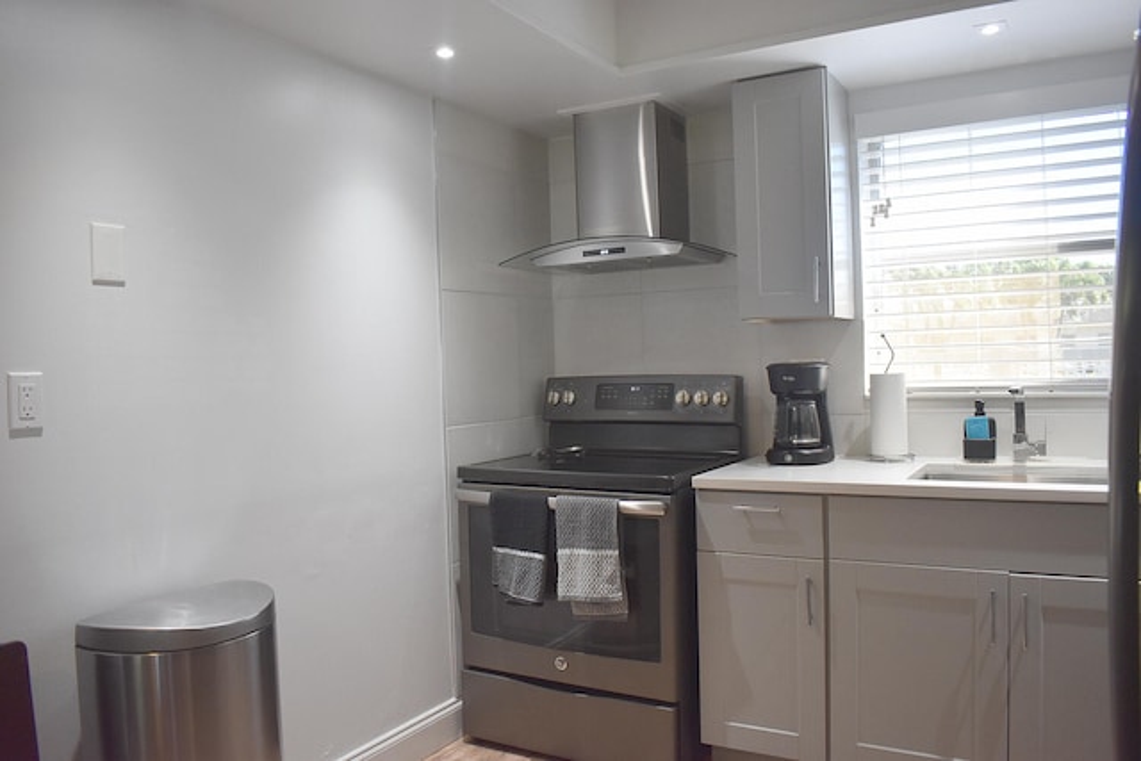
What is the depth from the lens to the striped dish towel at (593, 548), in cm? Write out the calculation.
Edges: (584, 495), (593, 616)
True size parallel to the image plane ≈ 35.0 cm
Apparent size = sqrt((593 - 584)^2 + (616 - 495)^2) = 121 px
Focal length ≈ 900 px
Distance = focal length * true size / apparent size = 900 * 35.0 / 121 = 260.3 cm
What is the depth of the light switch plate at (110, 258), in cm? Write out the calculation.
Edges: (108, 223), (108, 286)
True size parallel to the image plane ≈ 13.5 cm
Apparent size = 286 - 223 = 63 px
Distance = focal length * true size / apparent size = 900 * 13.5 / 63 = 192.9 cm
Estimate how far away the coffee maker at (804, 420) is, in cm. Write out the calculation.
Edges: (800, 361), (799, 465)
True size parallel to the image plane ≈ 33.1 cm
Apparent size = sqrt((800 - 799)^2 + (465 - 361)^2) = 104 px
Distance = focal length * true size / apparent size = 900 * 33.1 / 104 = 286.4 cm
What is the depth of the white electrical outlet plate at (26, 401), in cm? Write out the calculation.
Edges: (24, 371), (24, 431)
True size parallel to the image plane ≈ 11.8 cm
Apparent size = 431 - 371 = 60 px
Distance = focal length * true size / apparent size = 900 * 11.8 / 60 = 177.0 cm
